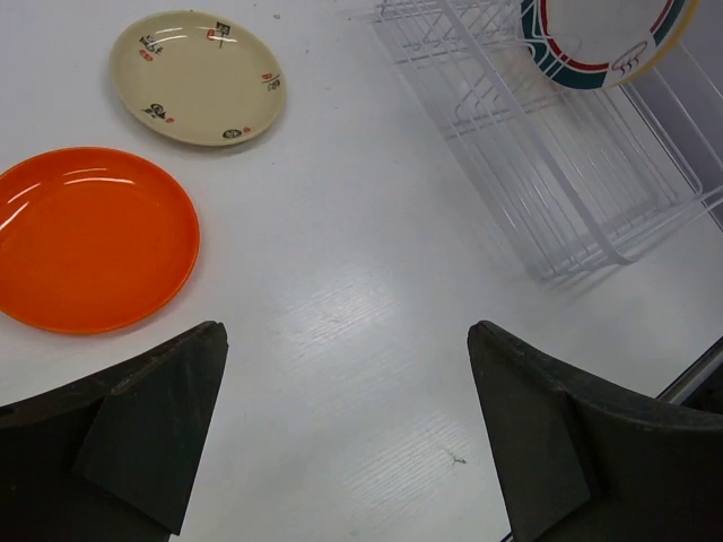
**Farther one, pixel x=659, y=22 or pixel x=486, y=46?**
pixel x=486, y=46

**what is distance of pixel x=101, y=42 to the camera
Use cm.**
approximately 39.5cm

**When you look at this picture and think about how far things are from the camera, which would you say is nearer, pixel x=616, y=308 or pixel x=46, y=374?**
pixel x=46, y=374

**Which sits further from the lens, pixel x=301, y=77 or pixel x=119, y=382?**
pixel x=301, y=77

